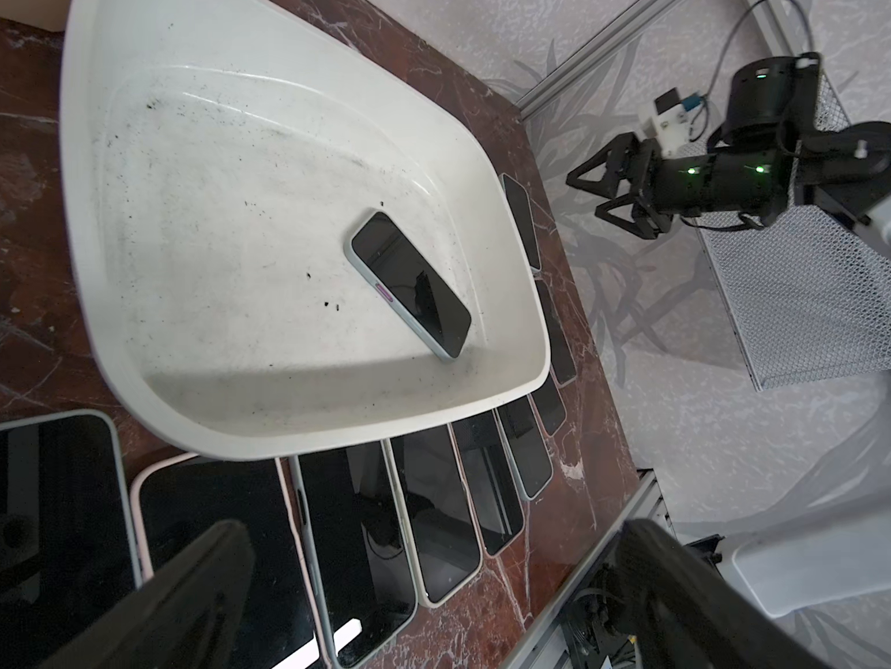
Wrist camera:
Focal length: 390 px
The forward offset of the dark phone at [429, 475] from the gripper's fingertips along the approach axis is 0.18 meters.
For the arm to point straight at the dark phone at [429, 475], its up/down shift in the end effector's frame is 0.17 meters down.
